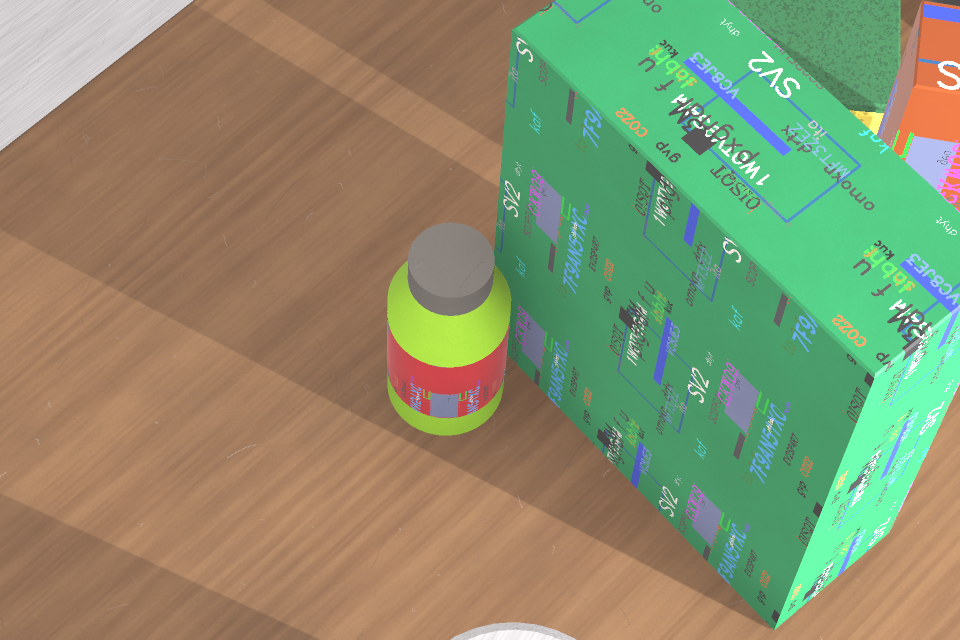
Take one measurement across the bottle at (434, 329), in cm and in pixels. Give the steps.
Real size ≈ 4.3 cm
Endpoints: (387, 329), (508, 329)
Size in pixels = 508 - 387 = 121 px
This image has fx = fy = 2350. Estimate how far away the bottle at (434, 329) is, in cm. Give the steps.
Depth = focal length * real size / size in pixels = 2350 * 4.3 / 121 = 83.5 cm
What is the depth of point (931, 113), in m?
0.766
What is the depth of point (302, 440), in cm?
88.2
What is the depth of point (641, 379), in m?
0.812
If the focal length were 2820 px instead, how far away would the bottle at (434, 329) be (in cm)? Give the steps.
Depth = focal length * real size / size in pixels = 2820 * 4.3 / 121 = 100.2 cm
